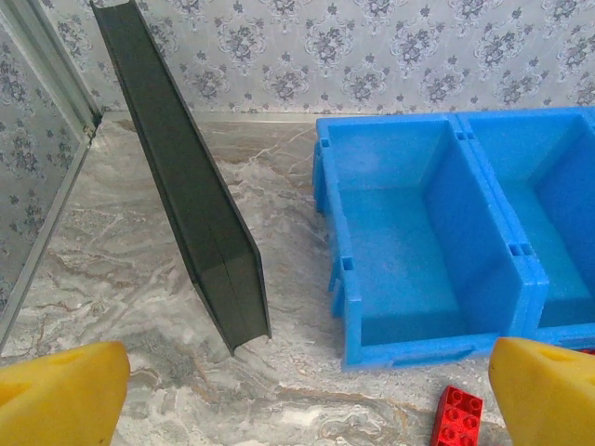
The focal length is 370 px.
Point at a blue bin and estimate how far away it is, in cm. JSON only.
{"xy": [437, 278], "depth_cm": 40.6}
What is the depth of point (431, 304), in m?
0.390
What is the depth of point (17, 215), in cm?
44.6
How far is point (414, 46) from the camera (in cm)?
48.9
